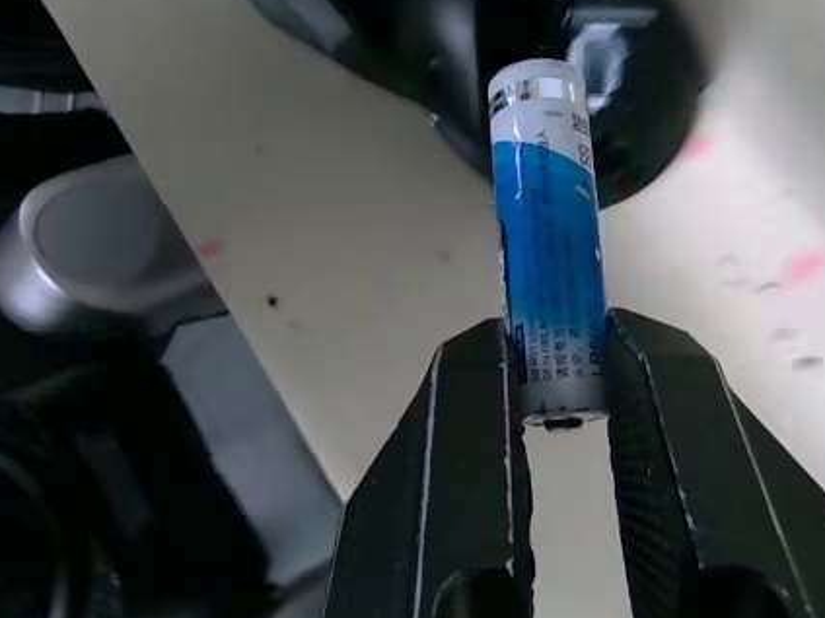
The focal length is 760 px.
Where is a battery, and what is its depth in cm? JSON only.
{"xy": [549, 265], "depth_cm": 9.8}
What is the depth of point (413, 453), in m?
0.07
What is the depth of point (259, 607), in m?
0.33
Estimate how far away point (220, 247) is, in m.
0.21
